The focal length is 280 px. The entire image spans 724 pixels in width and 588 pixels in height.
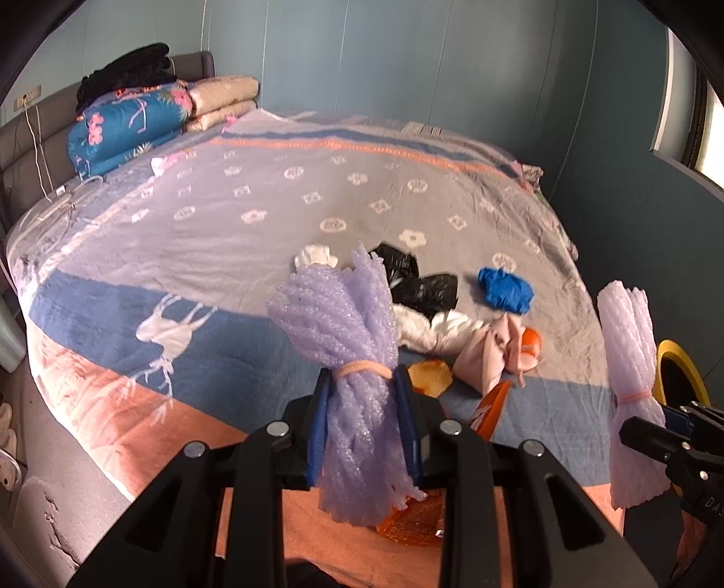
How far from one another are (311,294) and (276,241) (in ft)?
1.03

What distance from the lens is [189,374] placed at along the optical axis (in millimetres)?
225

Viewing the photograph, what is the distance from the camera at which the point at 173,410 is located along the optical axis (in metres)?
0.20

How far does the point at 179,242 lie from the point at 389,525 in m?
0.48

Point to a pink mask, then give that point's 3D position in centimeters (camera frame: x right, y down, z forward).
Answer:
[489, 353], at (11.4, 4.1, 22.8)

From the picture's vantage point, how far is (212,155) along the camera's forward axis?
629 millimetres

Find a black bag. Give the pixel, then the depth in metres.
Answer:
[421,285], 0.315 metres

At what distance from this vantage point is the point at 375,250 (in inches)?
13.15

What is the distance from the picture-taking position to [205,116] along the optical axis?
3.634ft

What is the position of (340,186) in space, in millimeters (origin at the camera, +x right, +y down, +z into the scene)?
(-45, -252, 540)

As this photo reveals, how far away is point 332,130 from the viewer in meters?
0.76

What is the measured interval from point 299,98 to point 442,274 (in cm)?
182.9

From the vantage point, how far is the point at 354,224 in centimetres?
45.3

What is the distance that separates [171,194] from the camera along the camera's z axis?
1.661 ft

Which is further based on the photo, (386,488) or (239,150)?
(239,150)

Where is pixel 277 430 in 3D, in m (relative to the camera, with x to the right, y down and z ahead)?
(-0.026, 0.038, 0.078)

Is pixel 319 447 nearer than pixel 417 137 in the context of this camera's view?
Yes

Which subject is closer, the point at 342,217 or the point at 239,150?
the point at 342,217

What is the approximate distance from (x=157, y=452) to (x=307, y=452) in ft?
0.66

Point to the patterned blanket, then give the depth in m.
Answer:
[254,253], 0.380 m
